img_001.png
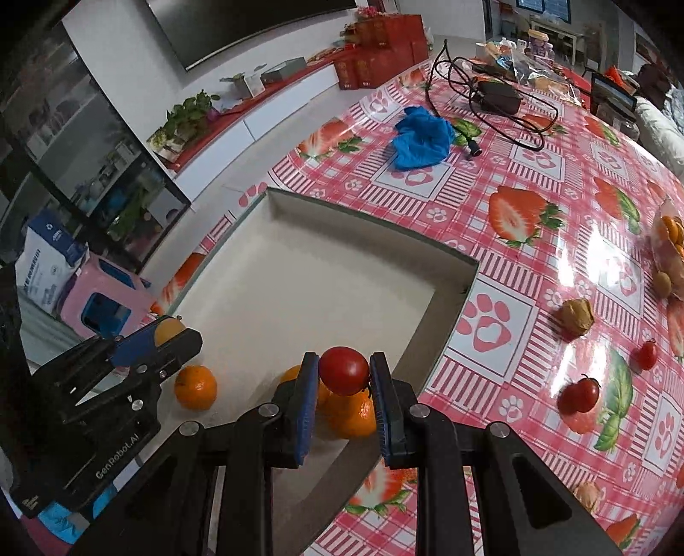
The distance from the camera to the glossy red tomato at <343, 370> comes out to 11 cm.
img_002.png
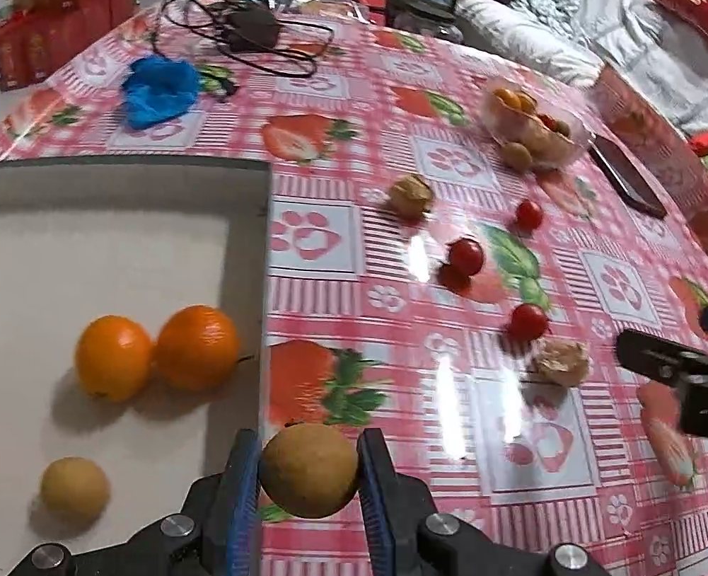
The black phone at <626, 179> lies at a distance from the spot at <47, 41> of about 223 cm.
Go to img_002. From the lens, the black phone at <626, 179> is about 44 cm away.
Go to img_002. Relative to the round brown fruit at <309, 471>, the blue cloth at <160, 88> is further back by 26 cm.
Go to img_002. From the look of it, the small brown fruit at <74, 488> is 12 cm from the camera.
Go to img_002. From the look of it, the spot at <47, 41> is 141 cm from the camera.
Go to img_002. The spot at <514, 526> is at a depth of 17 cm.
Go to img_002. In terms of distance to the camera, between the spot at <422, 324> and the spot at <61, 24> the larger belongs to the spot at <61, 24>.
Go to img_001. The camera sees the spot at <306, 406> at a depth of 8 cm.
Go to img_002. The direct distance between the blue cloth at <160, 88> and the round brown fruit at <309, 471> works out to 39 cm.
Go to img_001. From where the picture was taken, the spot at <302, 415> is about 7 cm away.
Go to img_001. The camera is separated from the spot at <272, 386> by 18 cm.
